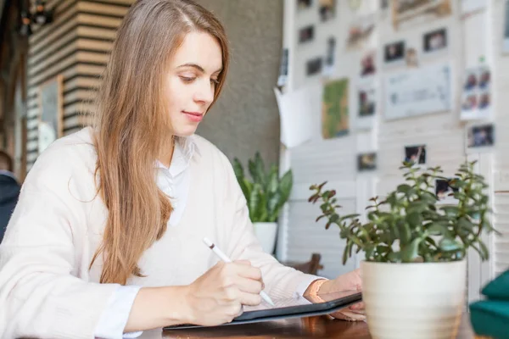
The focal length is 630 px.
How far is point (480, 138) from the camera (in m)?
2.40
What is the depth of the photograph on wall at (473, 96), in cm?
240.4
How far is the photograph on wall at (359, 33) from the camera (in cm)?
295.9
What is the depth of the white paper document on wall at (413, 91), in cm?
264.3
